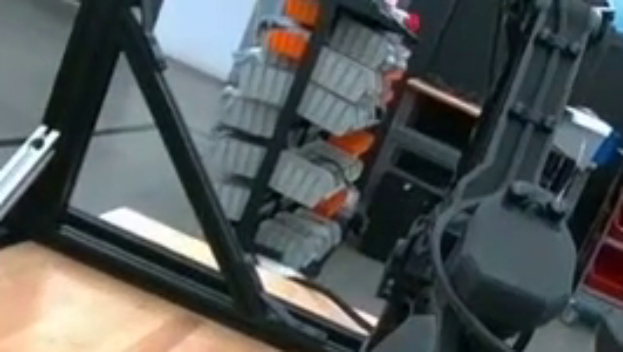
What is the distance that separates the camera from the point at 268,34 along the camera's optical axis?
293.5 centimetres

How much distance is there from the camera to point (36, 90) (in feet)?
13.725

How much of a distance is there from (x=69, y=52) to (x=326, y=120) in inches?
81.74

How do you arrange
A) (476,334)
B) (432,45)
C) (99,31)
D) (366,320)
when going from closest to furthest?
(476,334), (99,31), (366,320), (432,45)

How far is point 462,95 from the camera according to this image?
359.6 centimetres

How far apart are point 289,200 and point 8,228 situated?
7.306ft

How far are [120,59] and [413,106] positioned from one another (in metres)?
2.914

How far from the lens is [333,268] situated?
10.776 ft

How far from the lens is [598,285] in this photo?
3690mm

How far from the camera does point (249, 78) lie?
2.952 m

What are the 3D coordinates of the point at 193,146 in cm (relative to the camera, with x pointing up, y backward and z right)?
(2.6, -71.6, -10.3)

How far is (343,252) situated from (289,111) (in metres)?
0.962

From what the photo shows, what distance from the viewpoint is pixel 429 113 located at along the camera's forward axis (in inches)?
141.18

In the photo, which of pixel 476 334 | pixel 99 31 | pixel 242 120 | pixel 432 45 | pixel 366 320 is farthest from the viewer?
pixel 432 45

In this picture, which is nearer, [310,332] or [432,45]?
[310,332]

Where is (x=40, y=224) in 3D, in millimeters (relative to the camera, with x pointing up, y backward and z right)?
(-45, -742, -243)

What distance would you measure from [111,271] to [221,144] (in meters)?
2.247

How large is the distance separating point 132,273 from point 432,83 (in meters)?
3.055

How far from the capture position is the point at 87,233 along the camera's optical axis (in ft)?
2.549

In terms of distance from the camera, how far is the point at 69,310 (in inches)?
25.36

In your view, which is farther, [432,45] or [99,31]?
[432,45]

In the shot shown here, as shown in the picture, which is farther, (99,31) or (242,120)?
(242,120)

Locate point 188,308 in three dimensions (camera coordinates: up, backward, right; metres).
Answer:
(-0.122, -0.721, -0.110)
